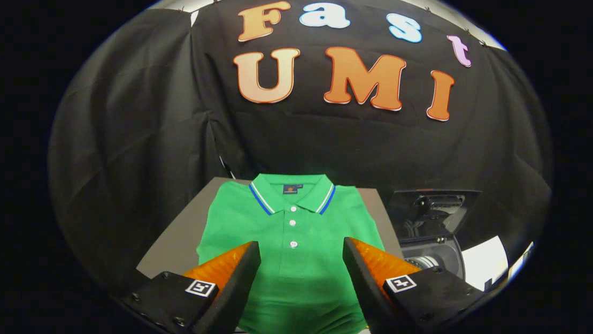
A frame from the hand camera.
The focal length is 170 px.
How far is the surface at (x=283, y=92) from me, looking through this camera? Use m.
The depth is 0.714 metres.
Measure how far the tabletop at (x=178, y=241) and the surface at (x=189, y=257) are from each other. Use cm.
Somewhere around 4.6 centimetres.
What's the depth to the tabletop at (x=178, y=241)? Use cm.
It's roughly 22.1 centimetres from the lens.
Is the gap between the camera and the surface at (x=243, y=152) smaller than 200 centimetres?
yes
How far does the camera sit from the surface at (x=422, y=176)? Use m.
The camera is 0.820 metres from the surface at (x=422, y=176).
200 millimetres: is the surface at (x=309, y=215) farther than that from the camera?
yes
